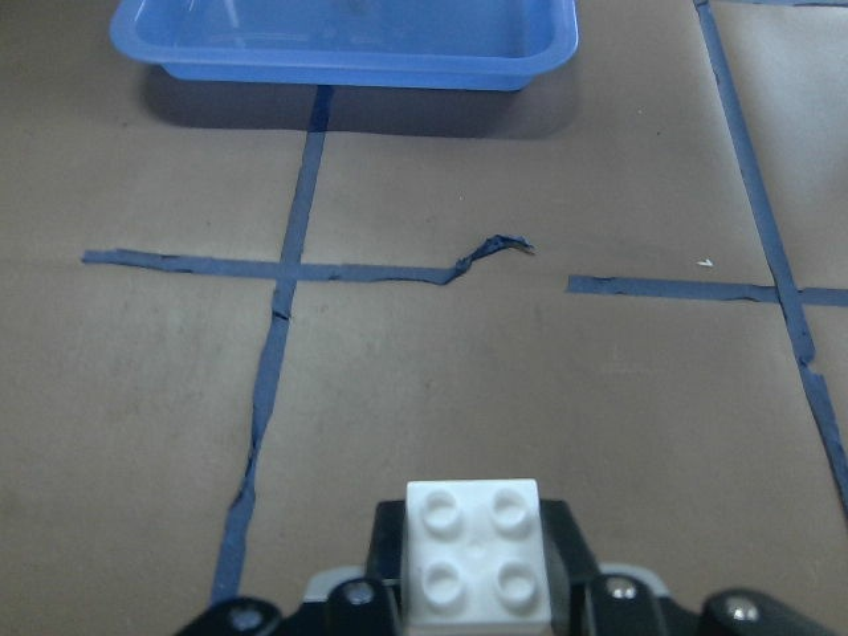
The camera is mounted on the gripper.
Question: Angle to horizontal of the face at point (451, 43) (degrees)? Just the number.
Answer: 1

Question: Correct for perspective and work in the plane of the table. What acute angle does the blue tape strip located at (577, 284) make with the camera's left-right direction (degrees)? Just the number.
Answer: 3

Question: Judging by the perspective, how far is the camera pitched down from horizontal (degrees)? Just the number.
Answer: 59

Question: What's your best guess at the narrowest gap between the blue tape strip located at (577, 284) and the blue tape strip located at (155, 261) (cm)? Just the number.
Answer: 2.4

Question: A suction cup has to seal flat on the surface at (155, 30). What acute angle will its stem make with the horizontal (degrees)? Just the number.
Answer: 15

